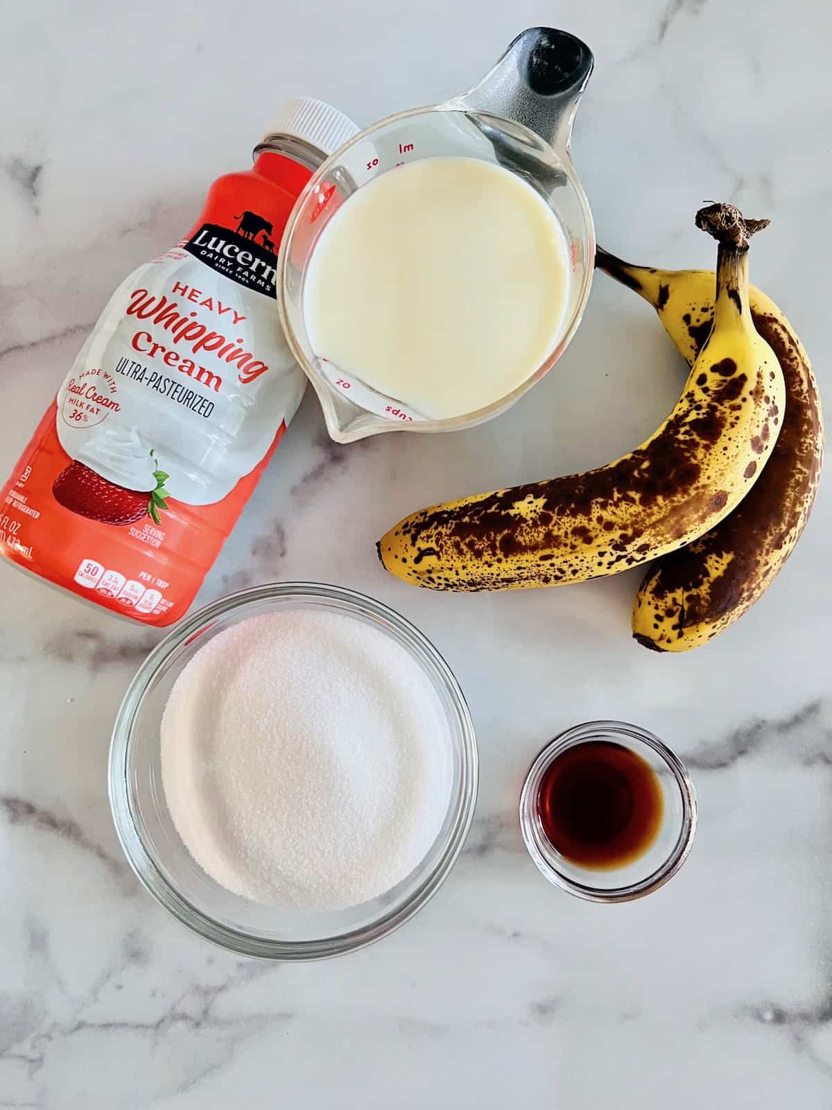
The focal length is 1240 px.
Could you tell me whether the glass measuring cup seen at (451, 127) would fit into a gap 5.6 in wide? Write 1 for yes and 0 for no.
1
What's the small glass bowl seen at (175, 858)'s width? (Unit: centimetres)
approx. 13.9 cm
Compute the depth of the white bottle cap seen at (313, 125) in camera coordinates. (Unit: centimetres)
approx. 43.1 cm
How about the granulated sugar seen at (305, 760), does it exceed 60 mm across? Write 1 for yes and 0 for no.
1
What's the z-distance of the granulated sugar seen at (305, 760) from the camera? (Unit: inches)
approx. 17.4 in
